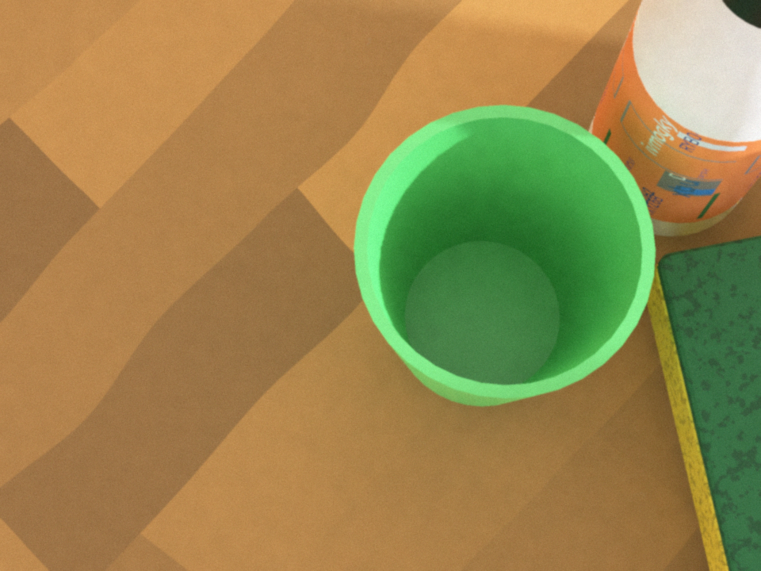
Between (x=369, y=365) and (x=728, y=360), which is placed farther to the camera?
(x=369, y=365)

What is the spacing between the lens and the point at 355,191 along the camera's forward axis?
48.7 centimetres

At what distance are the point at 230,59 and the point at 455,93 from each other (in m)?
0.065

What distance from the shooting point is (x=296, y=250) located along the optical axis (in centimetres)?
48.4

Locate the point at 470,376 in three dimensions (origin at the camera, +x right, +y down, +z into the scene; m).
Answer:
(0.024, 0.025, 0.472)

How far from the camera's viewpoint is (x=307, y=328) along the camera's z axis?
479mm

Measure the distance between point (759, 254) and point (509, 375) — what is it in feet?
0.243

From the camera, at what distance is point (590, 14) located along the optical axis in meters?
0.499

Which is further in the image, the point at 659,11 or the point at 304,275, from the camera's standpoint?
the point at 304,275

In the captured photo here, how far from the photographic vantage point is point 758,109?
14.97 inches

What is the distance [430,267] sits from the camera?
1.571ft

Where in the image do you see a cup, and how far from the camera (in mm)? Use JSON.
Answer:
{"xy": [503, 254], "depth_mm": 480}

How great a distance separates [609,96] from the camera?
1.444 ft

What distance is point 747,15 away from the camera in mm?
351

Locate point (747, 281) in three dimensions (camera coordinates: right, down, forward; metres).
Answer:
(0.095, -0.001, 0.452)

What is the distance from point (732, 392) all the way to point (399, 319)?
0.289 ft

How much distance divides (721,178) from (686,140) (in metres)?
0.027

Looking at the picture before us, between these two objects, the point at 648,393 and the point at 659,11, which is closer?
the point at 659,11
